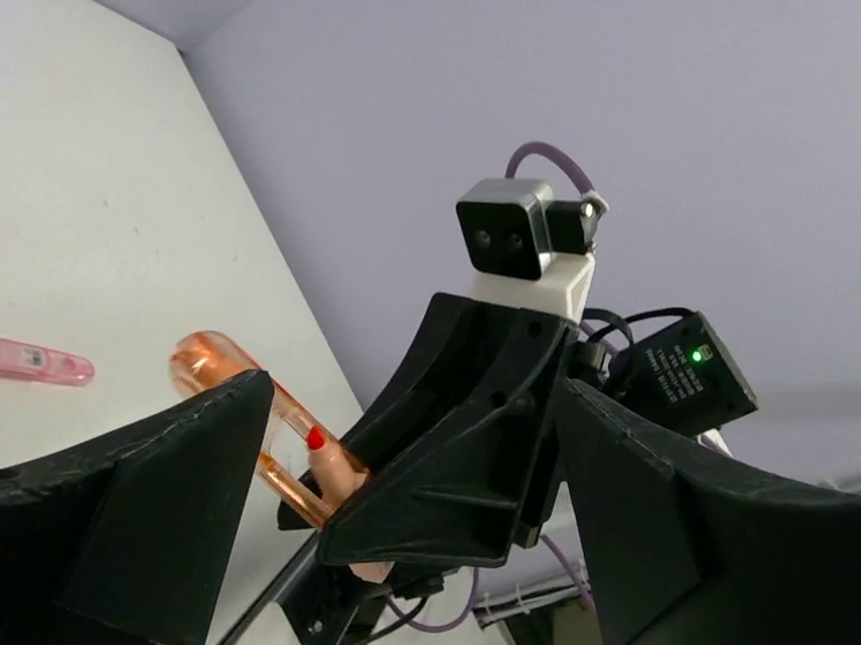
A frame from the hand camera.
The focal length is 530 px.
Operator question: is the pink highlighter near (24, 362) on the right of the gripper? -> no
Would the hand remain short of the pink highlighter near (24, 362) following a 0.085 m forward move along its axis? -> yes
